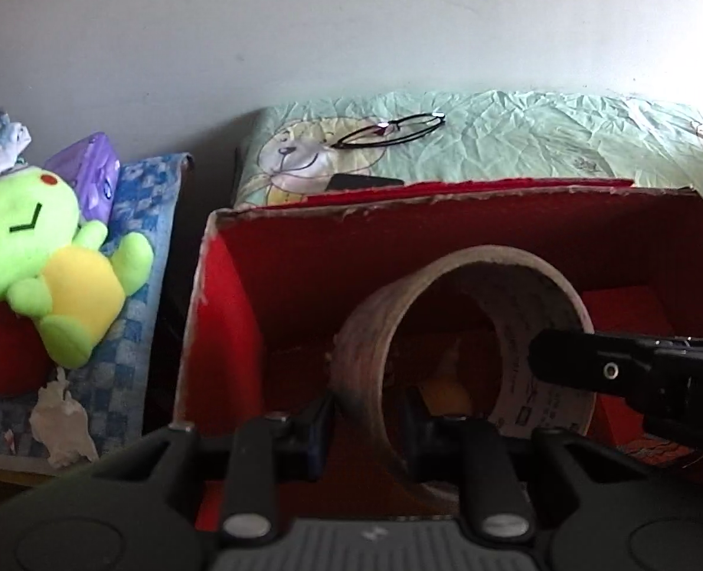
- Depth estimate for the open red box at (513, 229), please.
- 0.230 metres
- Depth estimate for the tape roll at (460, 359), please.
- 0.288 metres
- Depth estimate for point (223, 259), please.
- 0.222 metres
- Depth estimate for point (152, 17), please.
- 0.445 metres
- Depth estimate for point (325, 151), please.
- 0.469 metres
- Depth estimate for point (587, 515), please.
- 0.056 metres
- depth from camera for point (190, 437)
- 0.088 metres
